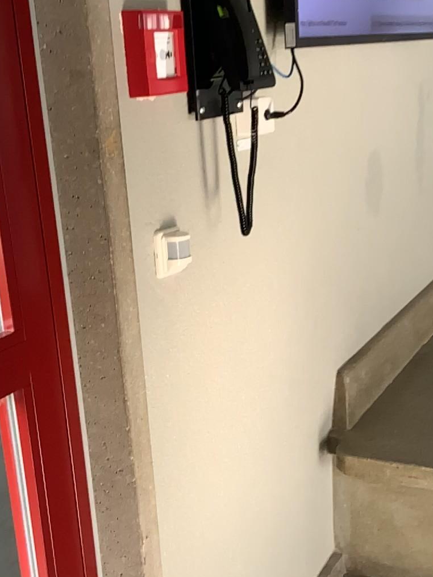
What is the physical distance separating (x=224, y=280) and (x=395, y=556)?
44.3 inches

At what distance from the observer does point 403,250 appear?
3134 mm

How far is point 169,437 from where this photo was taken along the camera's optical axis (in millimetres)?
1743

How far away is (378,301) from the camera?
292cm

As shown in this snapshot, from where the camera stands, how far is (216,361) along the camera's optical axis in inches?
75.1

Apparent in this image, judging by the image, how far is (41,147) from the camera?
142 cm

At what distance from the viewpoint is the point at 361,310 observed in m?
2.76

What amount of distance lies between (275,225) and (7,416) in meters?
0.93

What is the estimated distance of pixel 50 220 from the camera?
4.78ft

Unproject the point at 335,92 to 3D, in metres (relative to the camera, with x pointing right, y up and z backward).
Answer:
(0.32, 0.52, -2.44)

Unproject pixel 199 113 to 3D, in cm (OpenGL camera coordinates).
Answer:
(-3, 32, -171)

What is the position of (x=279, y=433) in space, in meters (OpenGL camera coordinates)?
(0.16, -0.36, -2.24)

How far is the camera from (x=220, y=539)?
1.97 m

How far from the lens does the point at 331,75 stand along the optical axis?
95.0 inches
